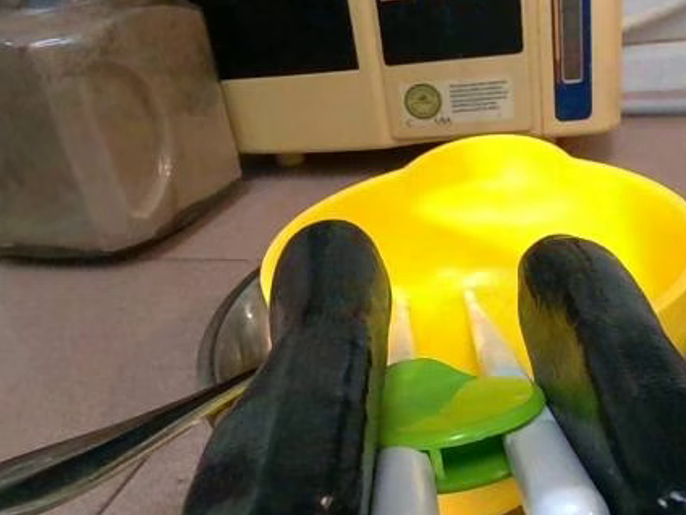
The estimated distance from the small utensil at x=452, y=425 to the spot at pixel x=186, y=42 is 0.290 m.
The estimated distance from the spot at pixel x=12, y=407 to the metal spoon at x=73, y=462 is 0.115 m.
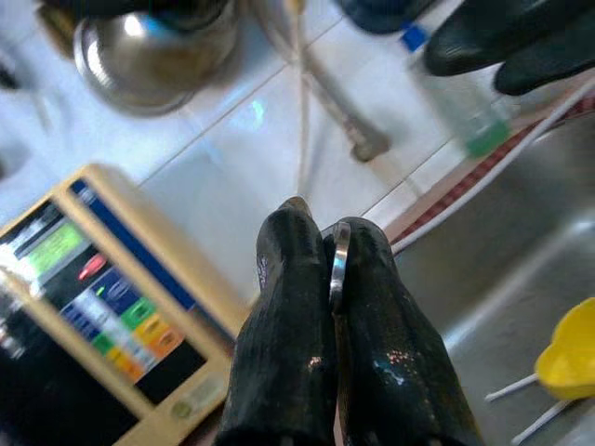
The estimated distance from the thin metal spoon at x=339, y=265 to the spot at pixel x=76, y=149 is 0.550 m.
The estimated distance from the spot at pixel x=458, y=325 to the spot at pixel x=317, y=45 is 0.428 m.
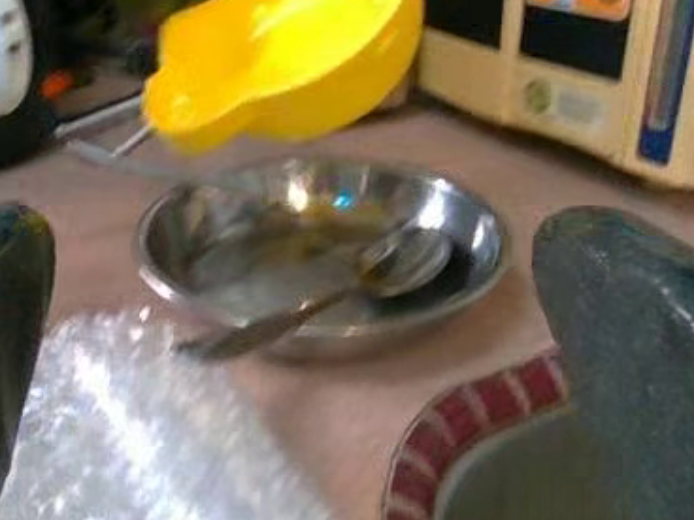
The estimated distance from the spoon at x=308, y=309 to the spot at pixel x=447, y=515 is 0.087 m.
The estimated distance from the spot at pixel x=197, y=438 to the spot at pixel x=664, y=200 is 0.326 m.
